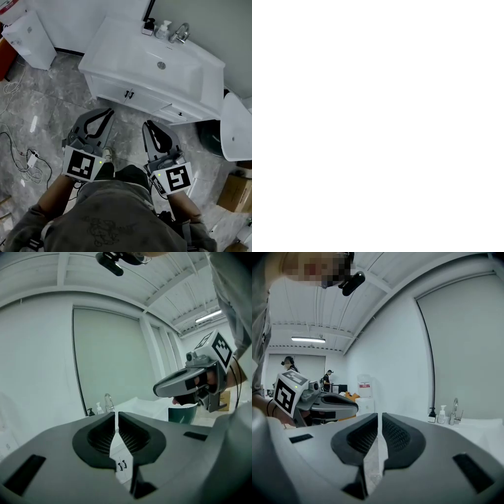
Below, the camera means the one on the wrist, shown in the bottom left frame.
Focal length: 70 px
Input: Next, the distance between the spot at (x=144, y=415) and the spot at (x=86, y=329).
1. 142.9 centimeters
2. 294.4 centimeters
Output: 1
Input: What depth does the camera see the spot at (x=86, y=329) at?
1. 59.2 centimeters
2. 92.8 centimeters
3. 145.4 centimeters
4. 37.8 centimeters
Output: 2
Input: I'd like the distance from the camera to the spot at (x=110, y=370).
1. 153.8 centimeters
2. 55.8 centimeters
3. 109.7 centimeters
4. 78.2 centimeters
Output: 3
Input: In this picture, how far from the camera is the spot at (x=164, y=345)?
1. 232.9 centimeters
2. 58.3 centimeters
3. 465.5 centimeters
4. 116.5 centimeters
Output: 1
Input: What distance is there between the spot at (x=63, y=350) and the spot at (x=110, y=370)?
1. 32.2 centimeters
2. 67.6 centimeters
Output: 2
